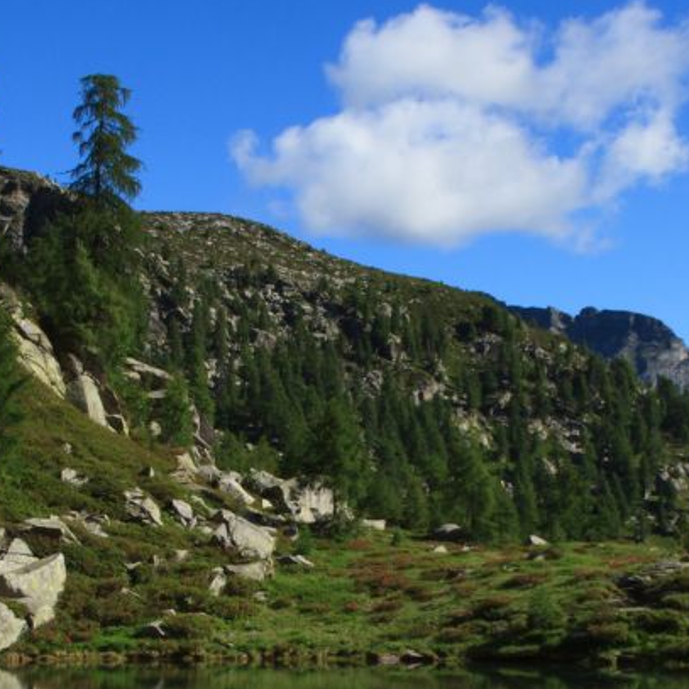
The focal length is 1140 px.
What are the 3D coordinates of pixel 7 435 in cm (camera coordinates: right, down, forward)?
(-2150, 613, 7486)

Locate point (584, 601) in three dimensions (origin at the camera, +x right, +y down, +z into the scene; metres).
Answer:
(16.61, 17.74, 76.43)

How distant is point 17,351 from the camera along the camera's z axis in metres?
78.1

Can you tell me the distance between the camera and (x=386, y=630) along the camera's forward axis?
7393 cm

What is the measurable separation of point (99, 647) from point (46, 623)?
3443 mm

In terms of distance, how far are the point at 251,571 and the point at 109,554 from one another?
10.4 metres

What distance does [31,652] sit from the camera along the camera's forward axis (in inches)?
2483

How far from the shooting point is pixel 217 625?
2722 inches

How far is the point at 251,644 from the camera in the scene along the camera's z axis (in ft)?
224

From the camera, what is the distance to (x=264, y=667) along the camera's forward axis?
65.5 metres

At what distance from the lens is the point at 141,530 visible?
77631mm

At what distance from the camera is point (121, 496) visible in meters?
79.4

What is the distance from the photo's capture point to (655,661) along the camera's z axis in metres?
67.0

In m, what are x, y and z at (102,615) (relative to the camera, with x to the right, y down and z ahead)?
(-14.42, 16.21, 67.41)
